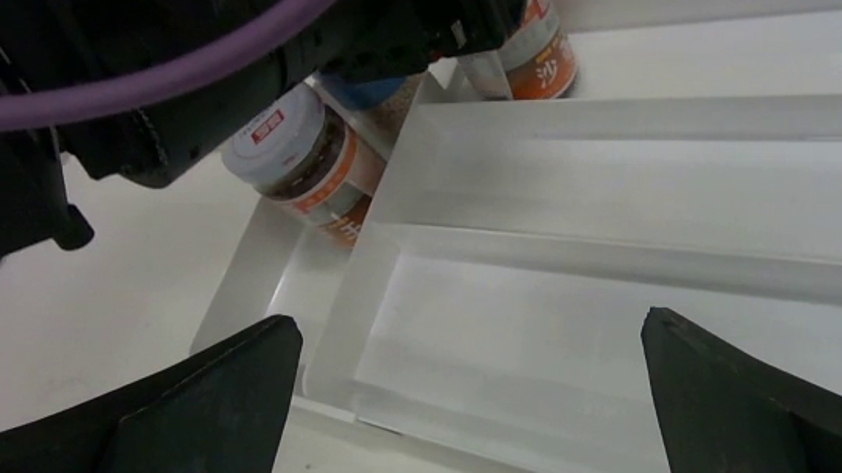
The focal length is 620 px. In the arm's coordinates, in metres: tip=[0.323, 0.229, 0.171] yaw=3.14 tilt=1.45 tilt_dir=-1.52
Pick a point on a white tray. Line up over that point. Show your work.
White tray: pixel (742, 169)
Spot straight below the gripper: (630, 456)
Gap right in the picture ~ 0.074 m
Gap up in the picture ~ 0.126 m
Picture right, in the arm's axes = (cos(yaw), sin(yaw)) = (cos(3.14), sin(3.14)) = (-1.000, 0.002)
Picture up, in the arm's axes = (-sin(yaw), cos(yaw)) = (-0.002, -1.000)
Move = gap right * picture right + gap up * picture up = 0.074 * (-1.000, 0.002) + 0.126 * (-0.002, -1.000) = (-0.074, -0.126) m
Goal = tip + move = (0.323, 0.229) + (-0.074, -0.126) = (0.249, 0.103) m
Length of the move = sqrt((-0.074)**2 + (-0.126)**2) = 0.146 m
Lined up already (within 0.02 m)? 0.146 >= 0.02, so no
